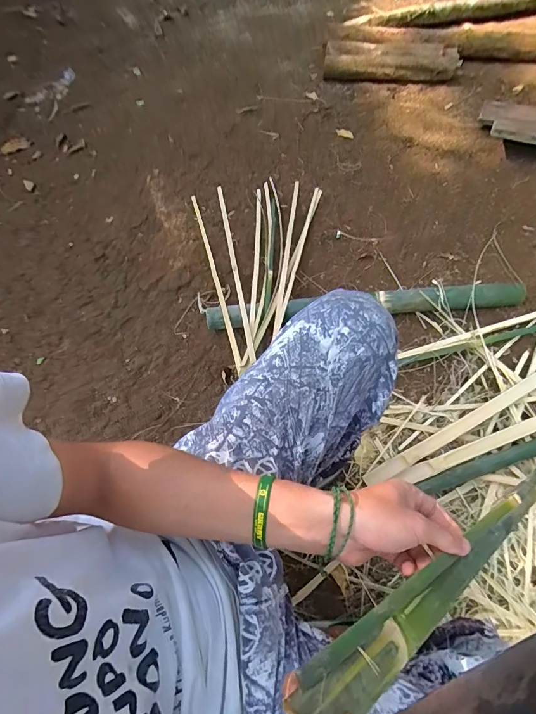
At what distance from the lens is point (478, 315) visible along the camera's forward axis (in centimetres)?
87.7

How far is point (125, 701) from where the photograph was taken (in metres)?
0.237

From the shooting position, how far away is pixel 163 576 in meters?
0.358

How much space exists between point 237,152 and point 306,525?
126.1 centimetres

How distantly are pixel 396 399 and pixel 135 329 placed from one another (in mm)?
671

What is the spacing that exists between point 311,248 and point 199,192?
43.6 centimetres

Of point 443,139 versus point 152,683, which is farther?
point 443,139

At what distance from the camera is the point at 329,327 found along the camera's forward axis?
37.5 cm

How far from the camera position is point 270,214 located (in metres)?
1.090

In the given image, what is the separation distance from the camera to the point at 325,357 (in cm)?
37.4

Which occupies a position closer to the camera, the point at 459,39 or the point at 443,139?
the point at 443,139

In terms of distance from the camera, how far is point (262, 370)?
1.346 ft

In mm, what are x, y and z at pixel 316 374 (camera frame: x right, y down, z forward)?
(50, 18, 377)

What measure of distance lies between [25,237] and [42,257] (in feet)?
0.391

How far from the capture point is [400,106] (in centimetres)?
132.5

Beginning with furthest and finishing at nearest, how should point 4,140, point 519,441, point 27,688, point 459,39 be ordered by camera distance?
point 4,140 > point 459,39 > point 519,441 > point 27,688

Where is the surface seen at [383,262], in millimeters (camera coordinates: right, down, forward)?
(310, -252, 976)

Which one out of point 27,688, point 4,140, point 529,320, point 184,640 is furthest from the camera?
point 4,140

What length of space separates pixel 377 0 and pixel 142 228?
157.9cm

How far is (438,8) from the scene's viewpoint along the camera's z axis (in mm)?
1523

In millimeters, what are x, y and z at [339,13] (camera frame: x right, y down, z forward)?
(315, -1501, 1615)

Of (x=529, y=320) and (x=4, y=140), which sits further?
(x=4, y=140)

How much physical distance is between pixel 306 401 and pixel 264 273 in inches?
24.61
